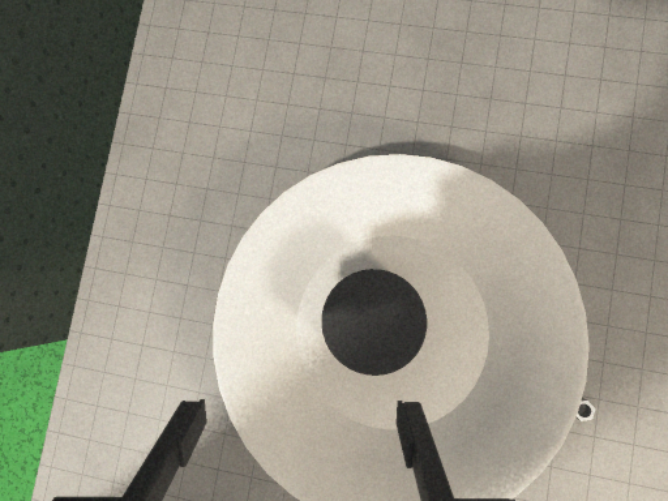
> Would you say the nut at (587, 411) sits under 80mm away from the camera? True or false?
False
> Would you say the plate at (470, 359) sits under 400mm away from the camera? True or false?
True
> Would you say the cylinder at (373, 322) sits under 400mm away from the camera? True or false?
True
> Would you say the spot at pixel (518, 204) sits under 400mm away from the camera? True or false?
True
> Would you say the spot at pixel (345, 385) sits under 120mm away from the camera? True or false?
False
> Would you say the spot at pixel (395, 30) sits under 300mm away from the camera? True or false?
True
